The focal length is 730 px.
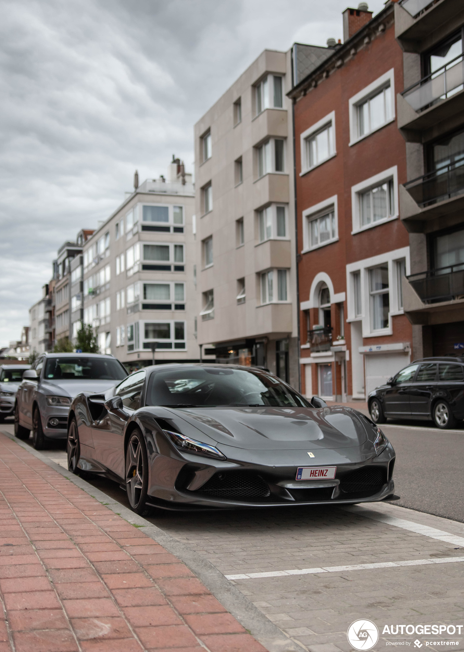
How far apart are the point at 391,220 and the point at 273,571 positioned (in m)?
24.1

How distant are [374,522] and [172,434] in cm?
179

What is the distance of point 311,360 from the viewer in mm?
33000

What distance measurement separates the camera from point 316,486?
5.29 meters

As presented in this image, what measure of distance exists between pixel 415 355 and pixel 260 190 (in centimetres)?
1416

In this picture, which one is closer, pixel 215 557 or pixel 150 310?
pixel 215 557

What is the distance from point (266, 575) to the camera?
421cm

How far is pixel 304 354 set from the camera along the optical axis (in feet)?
111

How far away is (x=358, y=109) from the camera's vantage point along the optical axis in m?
30.0

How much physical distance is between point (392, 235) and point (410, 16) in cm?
757

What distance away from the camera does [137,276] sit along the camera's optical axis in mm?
60000

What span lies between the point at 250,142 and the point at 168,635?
1420 inches

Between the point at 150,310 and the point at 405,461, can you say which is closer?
the point at 405,461

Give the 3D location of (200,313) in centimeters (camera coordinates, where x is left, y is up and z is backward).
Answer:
(193, 75, -4475)

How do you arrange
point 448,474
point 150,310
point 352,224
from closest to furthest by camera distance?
point 448,474
point 352,224
point 150,310

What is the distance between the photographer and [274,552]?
15.8 ft

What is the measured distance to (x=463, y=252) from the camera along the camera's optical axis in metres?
23.9

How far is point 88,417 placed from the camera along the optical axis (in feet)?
25.6

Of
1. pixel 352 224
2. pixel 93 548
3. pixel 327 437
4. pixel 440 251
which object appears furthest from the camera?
pixel 352 224

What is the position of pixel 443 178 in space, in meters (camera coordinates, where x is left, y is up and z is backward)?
(-6.91, 4.82, -23.81)

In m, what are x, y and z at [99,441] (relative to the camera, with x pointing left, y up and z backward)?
(1.33, -1.16, -7.32)

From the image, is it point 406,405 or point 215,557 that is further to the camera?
point 406,405

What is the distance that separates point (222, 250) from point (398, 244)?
53.6 ft
